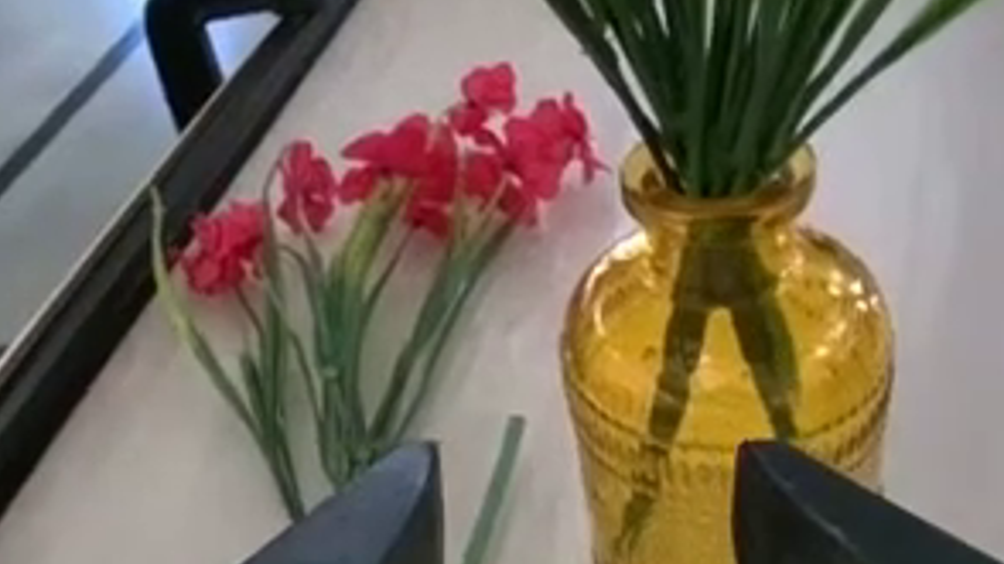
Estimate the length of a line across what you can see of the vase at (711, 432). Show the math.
Physical size ≈ 5.6 cm
Opposite edges: (578, 432), (882, 432)
Size in the image = 882 - 578 = 304 px
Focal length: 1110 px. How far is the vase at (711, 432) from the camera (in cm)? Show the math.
Depth = focal length * physical size / size in the image = 1110 * 5.6 / 304 = 20.4 cm
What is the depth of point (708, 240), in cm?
18.2
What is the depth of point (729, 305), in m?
0.19
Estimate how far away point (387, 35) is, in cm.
56.7
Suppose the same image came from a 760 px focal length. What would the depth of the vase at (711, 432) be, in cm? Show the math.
Depth = focal length * physical size / size in the image = 760 * 5.6 / 304 = 14.0 cm
